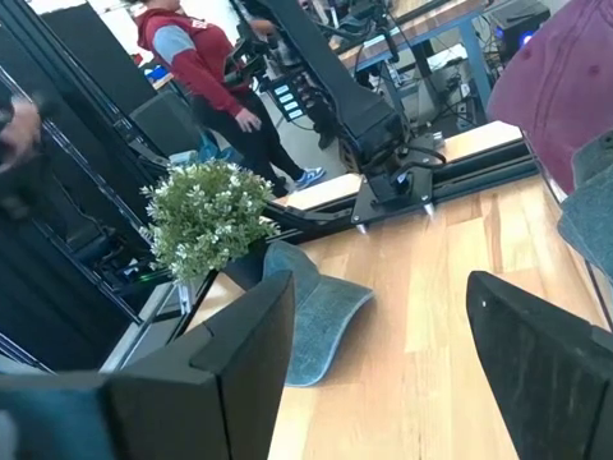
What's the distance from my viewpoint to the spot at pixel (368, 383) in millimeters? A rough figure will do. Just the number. 403
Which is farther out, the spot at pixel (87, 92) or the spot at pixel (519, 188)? spot at pixel (87, 92)
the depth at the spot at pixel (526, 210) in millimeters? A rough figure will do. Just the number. 471
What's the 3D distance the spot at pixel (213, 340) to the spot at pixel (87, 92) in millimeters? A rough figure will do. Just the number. 685
